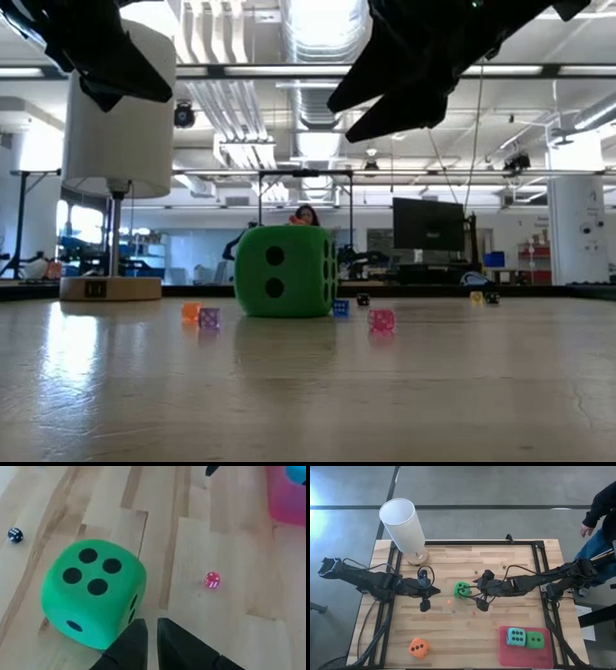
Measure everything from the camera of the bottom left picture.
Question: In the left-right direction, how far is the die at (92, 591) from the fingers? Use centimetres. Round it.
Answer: left: 4 centimeters

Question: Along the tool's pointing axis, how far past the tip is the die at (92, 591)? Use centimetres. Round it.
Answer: about 13 centimeters

